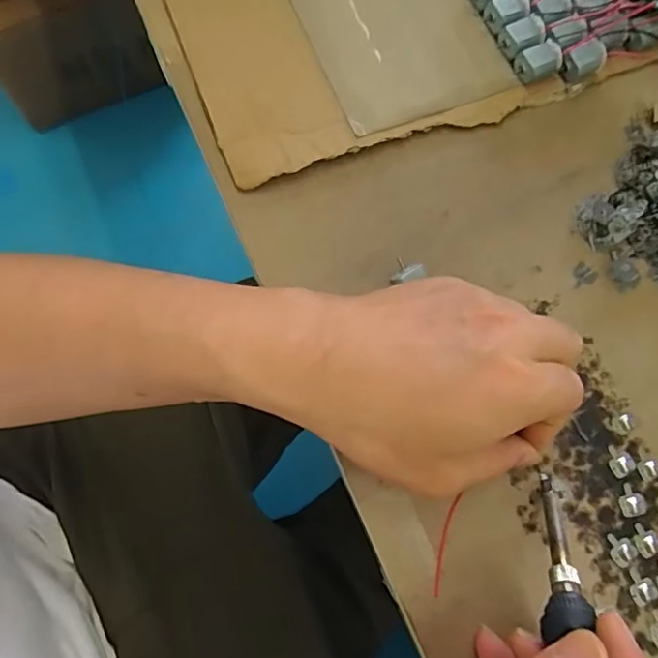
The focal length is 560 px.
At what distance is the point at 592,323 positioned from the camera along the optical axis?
30.2 centimetres

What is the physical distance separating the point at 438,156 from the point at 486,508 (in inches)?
7.72

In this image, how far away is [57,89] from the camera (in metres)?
1.08

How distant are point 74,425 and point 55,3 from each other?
88.3 cm

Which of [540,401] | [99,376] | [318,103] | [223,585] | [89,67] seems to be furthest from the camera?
[89,67]

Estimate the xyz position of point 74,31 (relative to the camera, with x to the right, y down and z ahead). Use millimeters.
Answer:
(-452, -530, 995)

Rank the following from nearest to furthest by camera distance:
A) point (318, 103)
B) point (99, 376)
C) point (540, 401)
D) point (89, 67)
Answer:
point (540, 401), point (99, 376), point (318, 103), point (89, 67)

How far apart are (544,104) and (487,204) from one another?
7.8cm

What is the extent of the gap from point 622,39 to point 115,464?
1.421 ft

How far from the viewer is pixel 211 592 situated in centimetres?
40.8

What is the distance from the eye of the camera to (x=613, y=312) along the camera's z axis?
305 millimetres

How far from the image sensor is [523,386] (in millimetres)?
213

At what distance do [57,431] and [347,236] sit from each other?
26.1 centimetres

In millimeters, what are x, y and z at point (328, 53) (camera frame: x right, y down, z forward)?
(0, -164, 333)

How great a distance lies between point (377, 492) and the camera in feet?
0.90

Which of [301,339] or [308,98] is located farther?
[308,98]

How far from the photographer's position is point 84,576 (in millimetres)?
370

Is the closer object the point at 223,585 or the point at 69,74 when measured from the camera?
the point at 223,585

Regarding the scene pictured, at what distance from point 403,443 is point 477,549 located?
0.288 ft

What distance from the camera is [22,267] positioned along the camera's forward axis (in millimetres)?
269

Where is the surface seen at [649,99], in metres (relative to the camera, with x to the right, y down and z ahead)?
(0.195, -0.140, 0.340)

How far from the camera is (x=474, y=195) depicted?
1.050ft

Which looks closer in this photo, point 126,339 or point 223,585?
point 126,339
